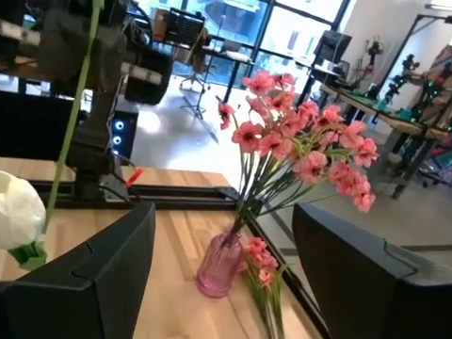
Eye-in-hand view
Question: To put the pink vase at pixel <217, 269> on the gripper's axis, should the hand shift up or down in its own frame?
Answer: Down.

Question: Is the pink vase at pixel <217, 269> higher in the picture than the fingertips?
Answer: No.

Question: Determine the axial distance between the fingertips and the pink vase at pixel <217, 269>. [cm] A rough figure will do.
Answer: 32 centimetres forward.

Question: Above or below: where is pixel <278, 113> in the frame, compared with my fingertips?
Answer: Above.

